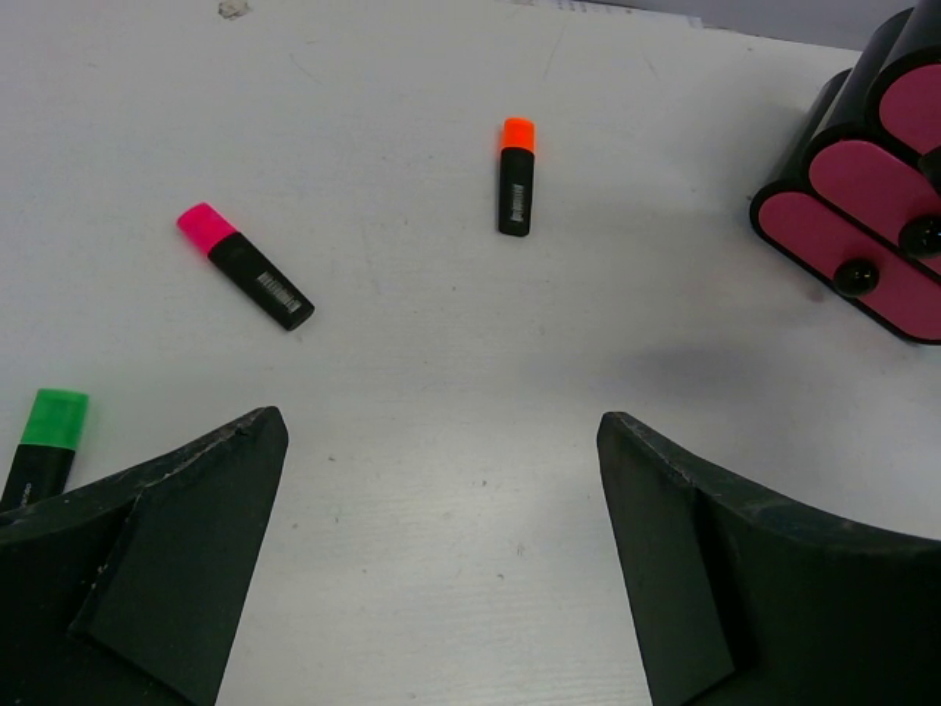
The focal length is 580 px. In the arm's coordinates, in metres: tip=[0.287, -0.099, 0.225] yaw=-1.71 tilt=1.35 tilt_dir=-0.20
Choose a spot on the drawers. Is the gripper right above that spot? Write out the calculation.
Drawers: pixel (868, 206)
Going straight down, the gripper lands at: (368, 544)
Gap right in the picture: about 0.334 m
Gap up in the picture: about 0.231 m
Picture right, in the arm's axes = (cos(yaw), sin(yaw)) = (cos(-1.71), sin(-1.71)) = (-0.139, -0.990)
Picture up, in the arm's axes = (-sin(yaw), cos(yaw)) = (0.990, -0.139)
Move = gap right * picture right + gap up * picture up = 0.334 * (-0.139, -0.990) + 0.231 * (0.990, -0.139) = (0.182, -0.363) m
New position = tip + move = (0.287, -0.099) + (0.182, -0.363) = (0.469, -0.462) m
Distance to move = sqrt(0.182^2 + (-0.363)^2) = 0.406 m
Lined up (within 0.02 m)? 0.406 >= 0.02, so no
